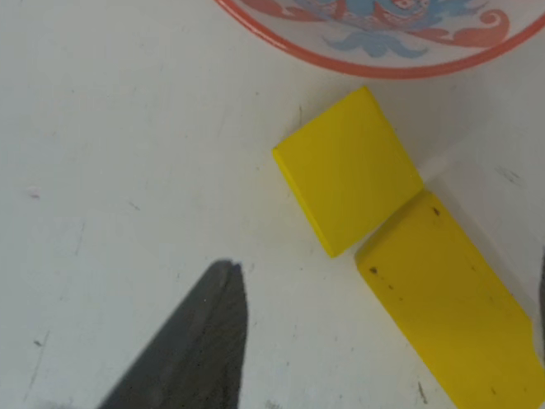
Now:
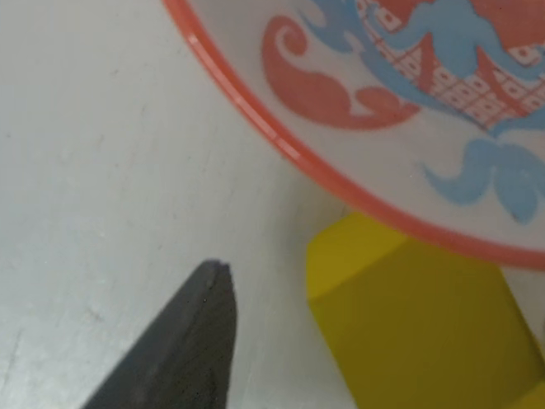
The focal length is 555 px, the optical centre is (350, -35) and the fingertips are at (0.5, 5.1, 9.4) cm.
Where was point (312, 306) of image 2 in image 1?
[280, 167]
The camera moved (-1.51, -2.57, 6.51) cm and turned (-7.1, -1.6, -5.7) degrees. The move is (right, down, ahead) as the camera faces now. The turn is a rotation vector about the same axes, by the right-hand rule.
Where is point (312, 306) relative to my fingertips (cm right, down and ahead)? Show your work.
In image 1: (280, 167)
Lens distortion: small
Corrected for the turn = (280, 167) rotated by (7.1, 1.6, 5.7) degrees = (282, 85)
Parallax in y = 85 - 306 = -221 px
Pixels from centre = 85 - (-35) = 120 px
Depth = (focal length × move down - pixels from centre × move ahead) / parallax = (555 × (-2.57) - 120 × 6.51) / (-221) = (-1426.35 - 781.2) / (-221) = -2207.55 / (-221) = 10.0 cm
Right of the camera ≈ -0.7 cm
Down from the camera ≈ 5.7 cm
Offset = (right, down, depth) - fingertips = (-0.7, 5.7, 10.0) - (0.5, 5.1, 9.4) = (-1.2, 0.6, 0.6) cm
Is that point where the fingertips would close? yes
